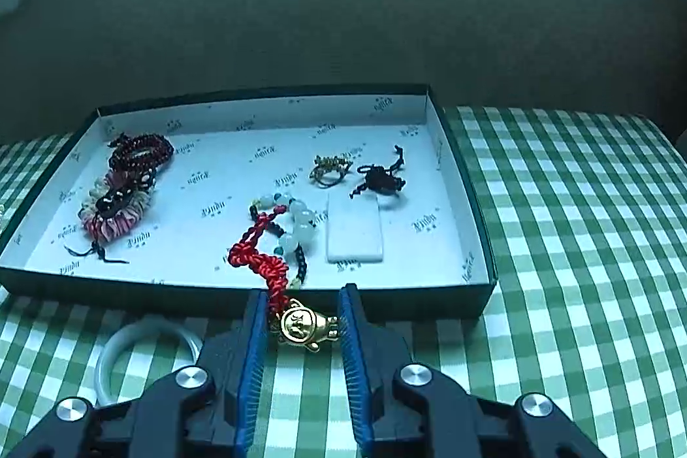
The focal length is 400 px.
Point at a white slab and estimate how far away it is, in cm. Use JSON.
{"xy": [355, 236], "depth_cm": 25.3}
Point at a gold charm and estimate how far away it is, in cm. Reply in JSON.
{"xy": [303, 325], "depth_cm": 12.1}
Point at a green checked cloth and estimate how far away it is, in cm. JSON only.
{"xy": [593, 285], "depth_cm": 20.8}
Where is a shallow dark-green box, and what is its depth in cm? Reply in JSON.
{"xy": [234, 293], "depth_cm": 19.8}
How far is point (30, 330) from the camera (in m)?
0.219
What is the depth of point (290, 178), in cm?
30.8
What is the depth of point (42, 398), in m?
0.183
